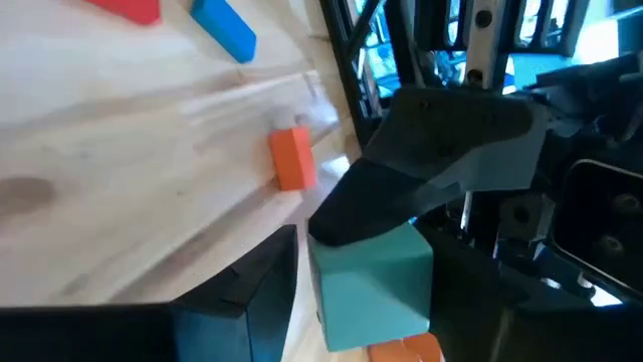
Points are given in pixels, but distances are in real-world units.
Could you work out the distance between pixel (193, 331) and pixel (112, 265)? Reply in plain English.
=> A straight line from pixel (193, 331) to pixel (112, 265) would be 16.9 centimeters long.
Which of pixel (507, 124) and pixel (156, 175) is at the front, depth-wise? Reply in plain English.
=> Depth-wise, of pixel (507, 124) and pixel (156, 175), the nearer is pixel (507, 124).
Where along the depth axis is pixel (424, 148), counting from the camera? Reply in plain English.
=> From where the picture was taken, pixel (424, 148) is about 11.0 centimeters away.
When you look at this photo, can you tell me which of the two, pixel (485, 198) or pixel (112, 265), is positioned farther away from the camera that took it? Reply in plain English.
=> Measured from the camera, the farther of pixel (485, 198) and pixel (112, 265) is pixel (112, 265).
